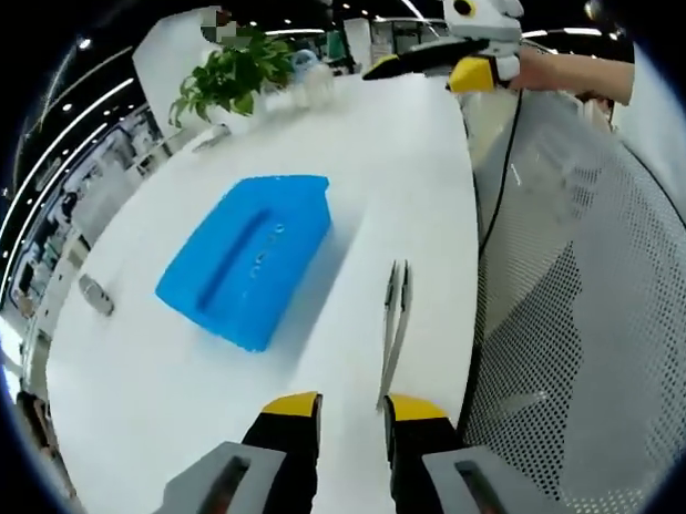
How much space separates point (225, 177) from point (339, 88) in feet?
2.466

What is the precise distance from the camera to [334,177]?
1.019ft

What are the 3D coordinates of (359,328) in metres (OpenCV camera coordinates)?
(0.012, 0.054, 0.171)

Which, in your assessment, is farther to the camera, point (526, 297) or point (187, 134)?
point (187, 134)

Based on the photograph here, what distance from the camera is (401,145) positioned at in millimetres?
351

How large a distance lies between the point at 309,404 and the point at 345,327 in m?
0.090

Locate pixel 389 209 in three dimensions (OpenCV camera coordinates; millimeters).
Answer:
(50, -52, 250)

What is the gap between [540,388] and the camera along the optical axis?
97 millimetres

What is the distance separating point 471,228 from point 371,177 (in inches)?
5.70

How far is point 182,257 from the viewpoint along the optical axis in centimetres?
19.1

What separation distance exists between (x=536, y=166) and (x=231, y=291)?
1.165ft

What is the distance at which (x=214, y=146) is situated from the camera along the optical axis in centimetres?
60.2

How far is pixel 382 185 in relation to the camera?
28.1 cm

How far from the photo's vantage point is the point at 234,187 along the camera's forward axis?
0.243 m

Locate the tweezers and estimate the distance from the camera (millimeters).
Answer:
[397,343], 158 millimeters

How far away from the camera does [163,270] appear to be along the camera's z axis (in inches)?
10.55

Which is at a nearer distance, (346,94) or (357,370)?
(357,370)

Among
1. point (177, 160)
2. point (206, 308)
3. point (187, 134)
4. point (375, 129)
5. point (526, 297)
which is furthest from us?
point (187, 134)
